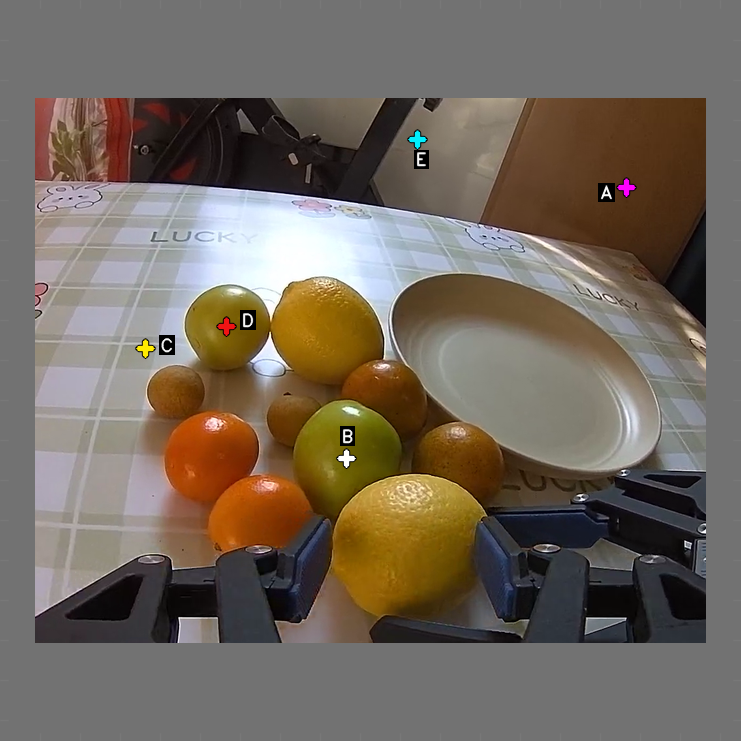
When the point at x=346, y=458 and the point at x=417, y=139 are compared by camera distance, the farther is the point at x=417, y=139.
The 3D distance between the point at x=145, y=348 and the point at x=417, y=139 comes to 126.6 centimetres.
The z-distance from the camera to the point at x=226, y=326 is 24.5 centimetres.
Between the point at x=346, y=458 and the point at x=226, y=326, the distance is 10.2 centimetres.
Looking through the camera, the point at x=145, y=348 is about 26.7 centimetres away.
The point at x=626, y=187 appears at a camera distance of 62.1 centimetres.
